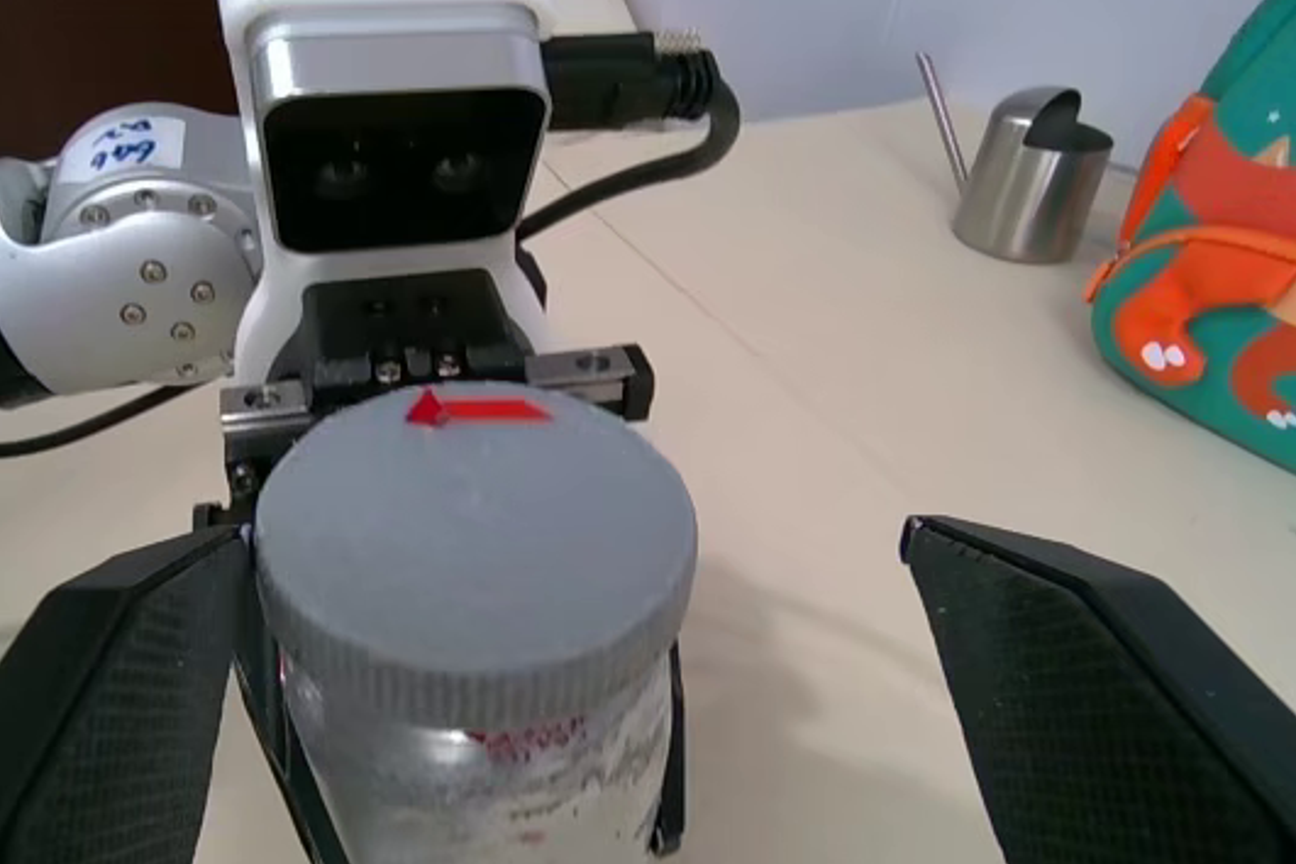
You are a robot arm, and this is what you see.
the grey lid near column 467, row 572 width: 0.043m
